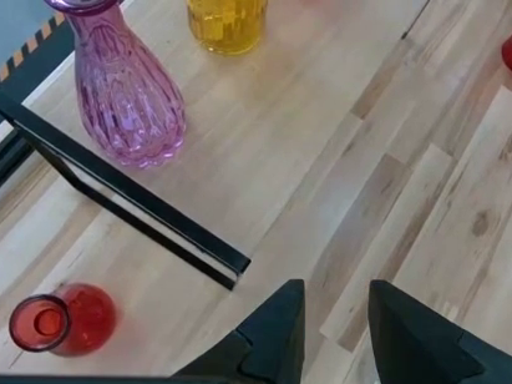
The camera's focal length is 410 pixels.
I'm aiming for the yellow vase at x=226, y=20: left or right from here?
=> left
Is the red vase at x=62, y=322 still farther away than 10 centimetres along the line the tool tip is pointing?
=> yes
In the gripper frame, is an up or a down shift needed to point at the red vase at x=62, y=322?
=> down
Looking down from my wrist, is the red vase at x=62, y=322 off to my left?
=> yes
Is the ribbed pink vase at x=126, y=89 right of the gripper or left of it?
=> left
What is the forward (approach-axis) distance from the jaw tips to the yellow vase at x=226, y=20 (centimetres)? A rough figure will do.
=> 24
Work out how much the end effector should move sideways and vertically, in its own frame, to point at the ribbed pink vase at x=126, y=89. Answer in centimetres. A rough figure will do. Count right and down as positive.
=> [-11, -5]
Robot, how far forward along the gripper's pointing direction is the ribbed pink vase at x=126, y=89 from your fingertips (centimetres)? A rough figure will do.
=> 15
